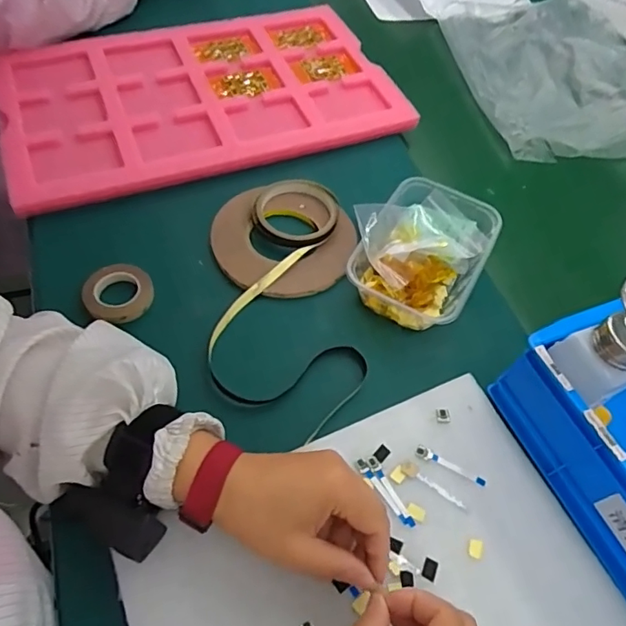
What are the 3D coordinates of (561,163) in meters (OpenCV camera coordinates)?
(0.338, -0.204, 0.698)

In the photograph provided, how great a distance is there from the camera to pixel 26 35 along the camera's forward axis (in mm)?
685

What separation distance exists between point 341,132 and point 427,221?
0.183 m

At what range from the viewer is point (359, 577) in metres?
0.338

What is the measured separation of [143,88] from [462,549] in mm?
652

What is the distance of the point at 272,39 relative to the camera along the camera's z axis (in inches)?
29.94

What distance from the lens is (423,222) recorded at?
55.0 centimetres

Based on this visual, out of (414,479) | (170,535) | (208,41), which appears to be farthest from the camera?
(208,41)

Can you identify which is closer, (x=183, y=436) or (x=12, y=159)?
(x=183, y=436)

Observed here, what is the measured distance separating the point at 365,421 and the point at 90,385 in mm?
221

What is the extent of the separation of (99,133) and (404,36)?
547 millimetres

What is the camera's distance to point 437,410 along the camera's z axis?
453mm

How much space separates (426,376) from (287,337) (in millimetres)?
134

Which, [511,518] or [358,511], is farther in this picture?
[511,518]

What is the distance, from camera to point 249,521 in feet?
1.108

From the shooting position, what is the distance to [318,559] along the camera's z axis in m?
0.336

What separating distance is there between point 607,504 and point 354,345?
0.236m

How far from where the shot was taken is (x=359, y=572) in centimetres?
33.8

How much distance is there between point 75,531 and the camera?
15.12 inches

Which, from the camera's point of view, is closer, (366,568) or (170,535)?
(366,568)

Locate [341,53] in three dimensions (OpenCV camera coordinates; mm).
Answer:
(41, -371, 733)

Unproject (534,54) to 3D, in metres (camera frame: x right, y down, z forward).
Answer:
(0.337, -0.393, 0.779)

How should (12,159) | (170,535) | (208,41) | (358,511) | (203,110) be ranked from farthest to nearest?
(208,41), (203,110), (12,159), (170,535), (358,511)
